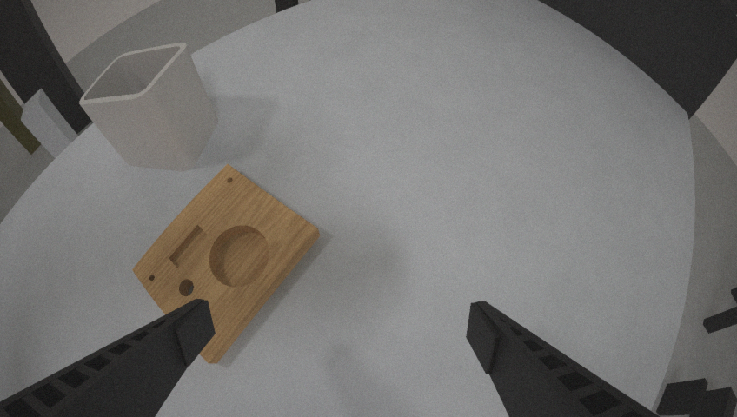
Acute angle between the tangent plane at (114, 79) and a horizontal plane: 90°
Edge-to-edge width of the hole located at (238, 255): 4 centimeters
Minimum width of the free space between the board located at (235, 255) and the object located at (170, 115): 4 centimeters
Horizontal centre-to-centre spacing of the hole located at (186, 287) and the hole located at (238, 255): 4 centimeters
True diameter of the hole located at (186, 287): 1 centimeter
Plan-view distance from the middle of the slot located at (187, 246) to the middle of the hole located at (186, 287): 3 centimeters
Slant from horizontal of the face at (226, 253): 0°
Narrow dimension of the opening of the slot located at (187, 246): 1 centimeter
